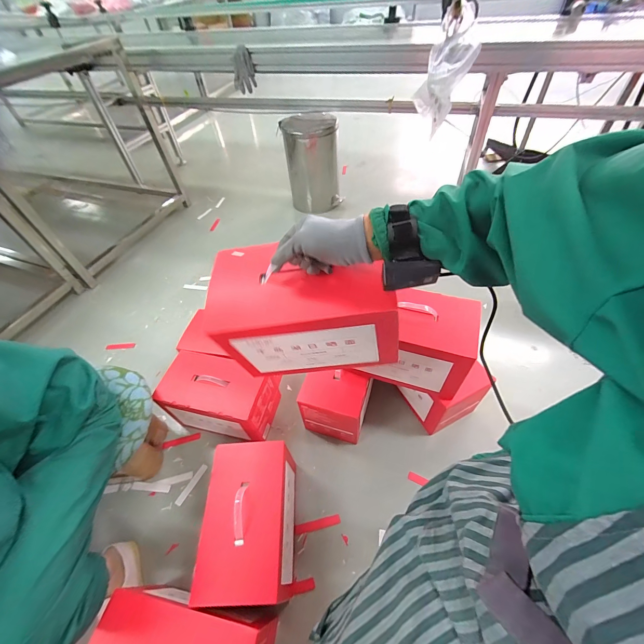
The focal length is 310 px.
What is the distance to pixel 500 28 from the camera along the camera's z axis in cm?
135.1

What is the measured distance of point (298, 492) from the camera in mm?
859

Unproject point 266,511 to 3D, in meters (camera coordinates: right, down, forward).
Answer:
(-0.122, 0.420, 0.679)

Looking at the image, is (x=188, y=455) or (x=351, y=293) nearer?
(x=351, y=293)

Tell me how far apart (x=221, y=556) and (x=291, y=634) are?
25.8 centimetres

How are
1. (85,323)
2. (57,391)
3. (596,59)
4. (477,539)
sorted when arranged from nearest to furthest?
(477,539) < (57,391) < (596,59) < (85,323)

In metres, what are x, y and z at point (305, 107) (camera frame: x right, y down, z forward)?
(-0.091, -1.198, 1.712)

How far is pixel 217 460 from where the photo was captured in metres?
0.749

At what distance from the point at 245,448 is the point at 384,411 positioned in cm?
45.7

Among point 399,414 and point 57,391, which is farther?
point 399,414

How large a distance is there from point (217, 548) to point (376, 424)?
0.533 m

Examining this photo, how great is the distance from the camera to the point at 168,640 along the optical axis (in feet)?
1.810

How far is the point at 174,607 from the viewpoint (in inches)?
23.35

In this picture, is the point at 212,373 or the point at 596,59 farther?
the point at 596,59

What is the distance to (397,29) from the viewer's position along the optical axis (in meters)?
1.528

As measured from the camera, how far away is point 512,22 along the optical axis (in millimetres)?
1340

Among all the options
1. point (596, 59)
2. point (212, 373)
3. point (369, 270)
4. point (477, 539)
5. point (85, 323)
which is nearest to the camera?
point (477, 539)

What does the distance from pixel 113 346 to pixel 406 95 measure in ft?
5.690

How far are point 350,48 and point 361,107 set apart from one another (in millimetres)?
358

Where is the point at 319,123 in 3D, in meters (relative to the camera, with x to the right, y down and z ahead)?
(-0.013, -1.114, 1.726)

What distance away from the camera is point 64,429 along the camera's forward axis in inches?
23.56

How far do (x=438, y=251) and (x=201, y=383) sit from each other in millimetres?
760

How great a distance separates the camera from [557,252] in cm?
23.6
